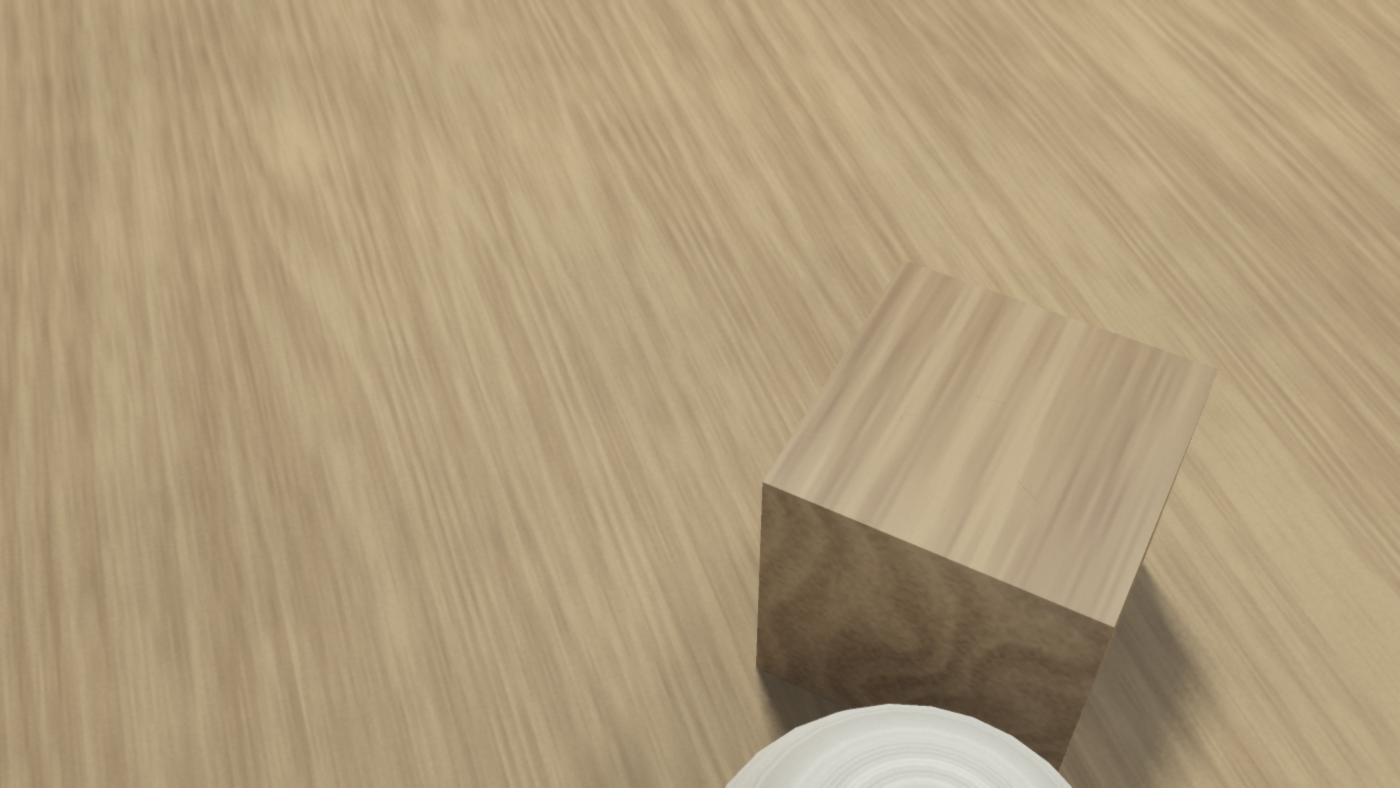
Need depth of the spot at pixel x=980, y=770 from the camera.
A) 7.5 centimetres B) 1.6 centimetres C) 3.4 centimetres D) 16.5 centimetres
D
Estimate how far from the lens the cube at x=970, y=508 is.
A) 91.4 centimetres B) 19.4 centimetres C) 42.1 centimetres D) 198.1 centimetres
B
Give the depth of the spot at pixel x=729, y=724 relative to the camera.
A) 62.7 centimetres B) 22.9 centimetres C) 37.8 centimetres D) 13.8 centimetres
B
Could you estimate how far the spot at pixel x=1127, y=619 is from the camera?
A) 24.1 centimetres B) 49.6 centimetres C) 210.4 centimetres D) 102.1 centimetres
A
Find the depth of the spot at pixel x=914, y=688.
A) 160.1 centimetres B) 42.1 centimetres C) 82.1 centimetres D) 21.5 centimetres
D
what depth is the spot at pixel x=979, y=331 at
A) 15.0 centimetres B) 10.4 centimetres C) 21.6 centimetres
C
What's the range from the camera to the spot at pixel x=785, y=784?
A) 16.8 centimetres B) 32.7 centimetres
A
